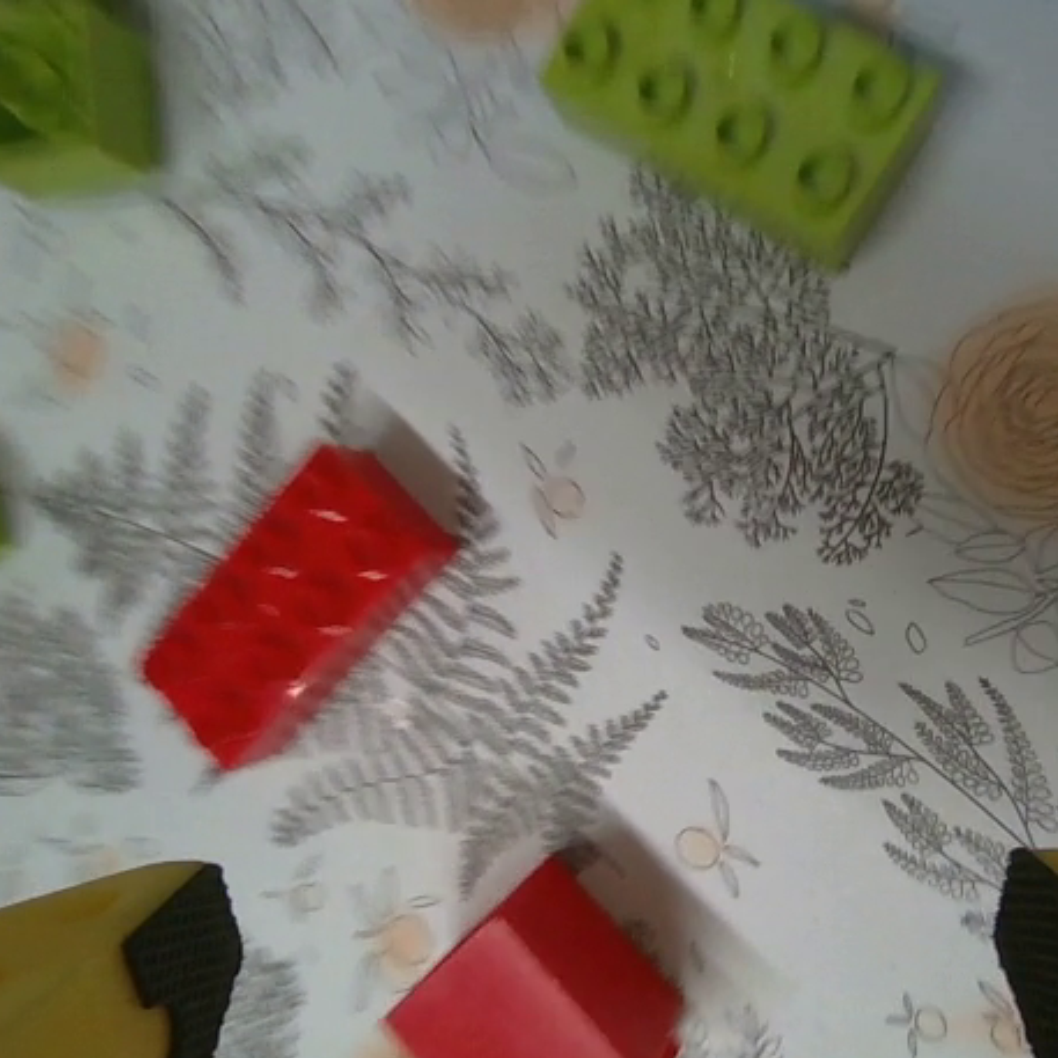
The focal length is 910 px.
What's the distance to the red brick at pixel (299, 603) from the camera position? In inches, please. 6.9 in
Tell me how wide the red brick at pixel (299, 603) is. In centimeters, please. 3.3 cm
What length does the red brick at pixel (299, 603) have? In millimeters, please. 65 mm
